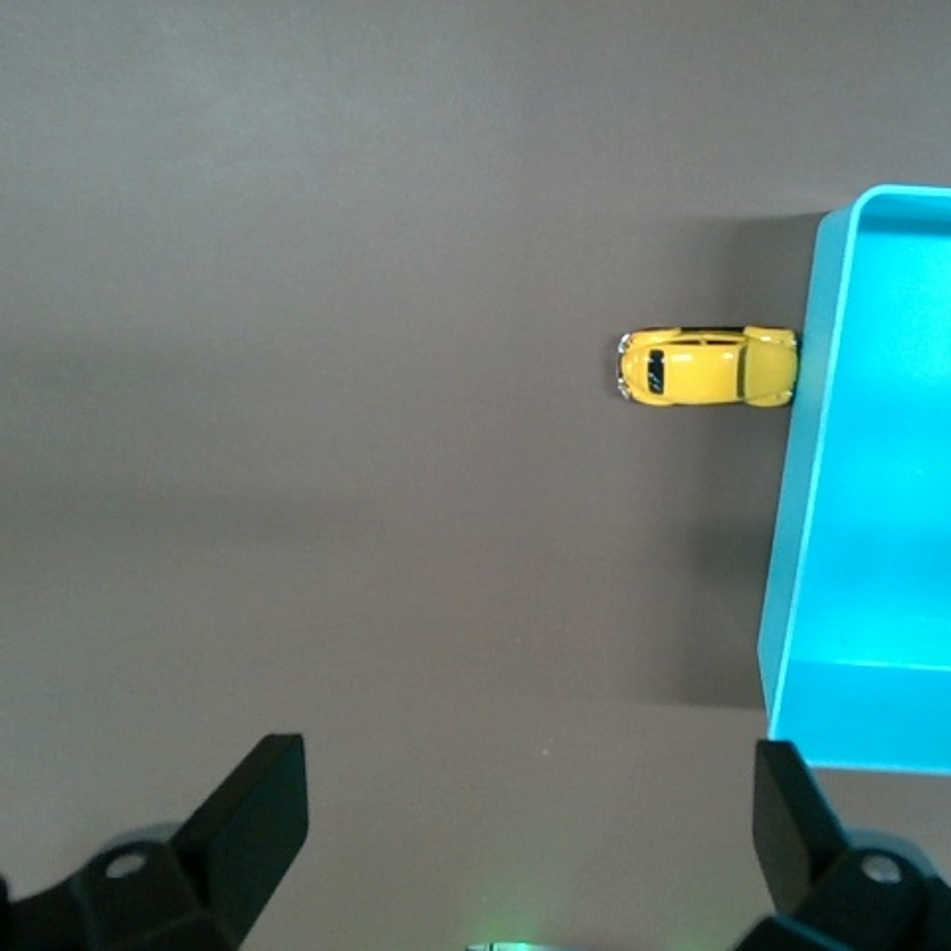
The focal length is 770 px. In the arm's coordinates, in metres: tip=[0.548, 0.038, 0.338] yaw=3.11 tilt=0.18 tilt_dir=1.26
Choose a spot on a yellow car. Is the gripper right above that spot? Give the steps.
Yellow car: at (676, 365)
Where the gripper would land: (592, 418)
Error right in the image ≈ 0.050 m
Error up in the image ≈ 0.038 m
Image right, in the arm's axes = (cos(yaw), sin(yaw)) = (cos(3.11), sin(3.11)) = (-1.000, 0.032)
Image up, in the arm's axes = (-sin(yaw), cos(yaw)) = (-0.032, -1.000)
Move = error right × image right + error up × image up = 0.050 × (-1.000, 0.032) + 0.038 × (-0.032, -1.000) = (-0.051, -0.036) m
Goal = tip + move = (0.548, 0.038) + (-0.051, -0.036) = (0.497, 0.002) m
Length of the move = √((-0.051)² + (-0.036)²) = 0.062 m
Lined up (within 0.02 m)? 0.062 ≥ 0.02, so no
